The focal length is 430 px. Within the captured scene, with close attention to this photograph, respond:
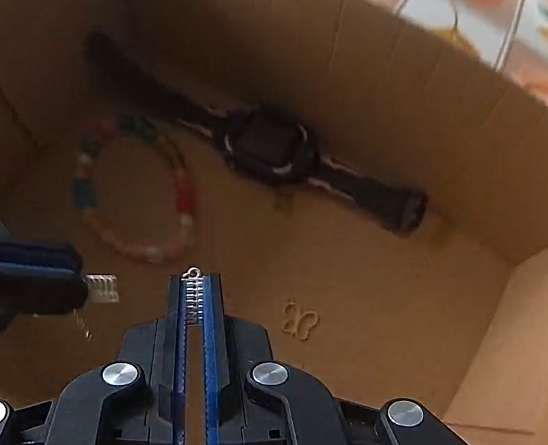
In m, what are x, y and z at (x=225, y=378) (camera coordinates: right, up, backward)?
(-0.008, -0.030, -0.080)

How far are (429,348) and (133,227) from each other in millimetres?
174

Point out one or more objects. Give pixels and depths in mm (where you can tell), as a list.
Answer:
- open cardboard box (329, 55)
- coloured bead bracelet (133, 191)
- black watch (266, 146): 238 mm

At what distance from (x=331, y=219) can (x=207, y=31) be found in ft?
0.42

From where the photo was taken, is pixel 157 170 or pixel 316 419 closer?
pixel 316 419

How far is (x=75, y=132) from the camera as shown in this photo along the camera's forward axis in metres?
0.25

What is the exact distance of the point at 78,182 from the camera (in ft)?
0.79

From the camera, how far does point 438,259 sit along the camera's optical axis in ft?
0.78

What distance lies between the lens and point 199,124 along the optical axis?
9.87 inches

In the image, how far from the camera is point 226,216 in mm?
243

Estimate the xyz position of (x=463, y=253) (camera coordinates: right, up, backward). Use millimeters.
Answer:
(110, -18, -239)

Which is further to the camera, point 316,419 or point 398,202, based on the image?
point 398,202

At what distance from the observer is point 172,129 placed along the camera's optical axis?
26.0cm

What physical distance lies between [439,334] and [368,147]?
109 millimetres

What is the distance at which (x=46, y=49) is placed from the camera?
213 millimetres

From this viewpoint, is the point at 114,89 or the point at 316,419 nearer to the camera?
the point at 316,419

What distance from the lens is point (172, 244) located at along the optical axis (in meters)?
0.23

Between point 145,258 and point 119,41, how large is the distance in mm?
145
